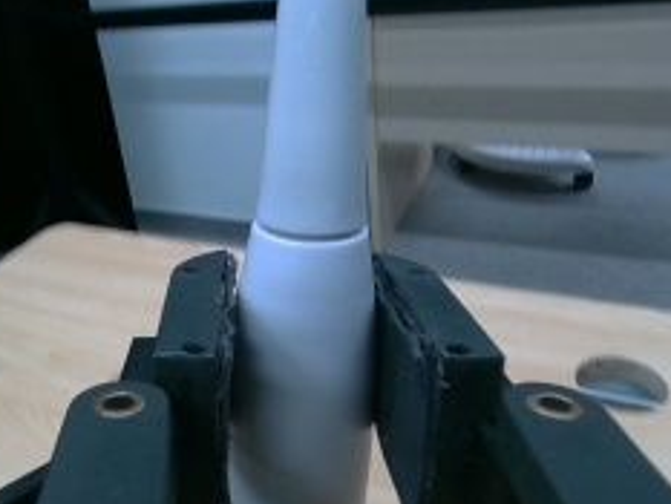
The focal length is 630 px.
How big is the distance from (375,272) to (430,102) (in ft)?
4.393

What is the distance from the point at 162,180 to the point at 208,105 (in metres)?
0.295

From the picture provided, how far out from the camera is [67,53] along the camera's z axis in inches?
55.80

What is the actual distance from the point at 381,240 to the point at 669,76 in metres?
0.671

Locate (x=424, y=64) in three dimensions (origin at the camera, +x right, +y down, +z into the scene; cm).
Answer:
(18.1, -39.1, 135.6)

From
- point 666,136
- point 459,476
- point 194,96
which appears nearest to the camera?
point 459,476

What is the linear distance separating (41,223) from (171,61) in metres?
0.564

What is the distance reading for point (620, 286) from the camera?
1.423m

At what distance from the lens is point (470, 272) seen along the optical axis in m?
1.510

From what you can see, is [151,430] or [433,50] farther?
[433,50]

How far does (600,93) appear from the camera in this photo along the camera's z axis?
1.279 meters

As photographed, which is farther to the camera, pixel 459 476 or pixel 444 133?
pixel 444 133

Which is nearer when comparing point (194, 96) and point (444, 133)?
point (444, 133)

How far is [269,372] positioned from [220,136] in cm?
158.4

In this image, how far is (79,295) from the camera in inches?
20.89

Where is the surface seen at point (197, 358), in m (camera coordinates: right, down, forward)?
(-0.016, 0.013, 0.073)

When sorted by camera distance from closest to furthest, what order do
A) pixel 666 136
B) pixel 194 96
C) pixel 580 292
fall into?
pixel 666 136 < pixel 580 292 < pixel 194 96

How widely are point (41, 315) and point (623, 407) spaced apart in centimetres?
43.6

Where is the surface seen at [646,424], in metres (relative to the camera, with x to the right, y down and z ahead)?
(0.173, 0.098, 0.378)

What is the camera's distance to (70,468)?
5.7cm

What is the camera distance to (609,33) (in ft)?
3.998

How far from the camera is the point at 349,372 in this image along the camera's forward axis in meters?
0.093

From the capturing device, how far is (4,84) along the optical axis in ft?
4.673
